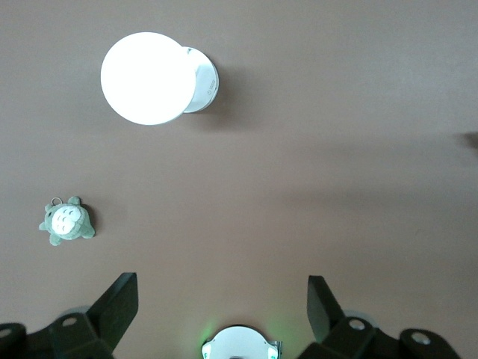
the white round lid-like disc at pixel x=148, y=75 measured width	0.114 metres
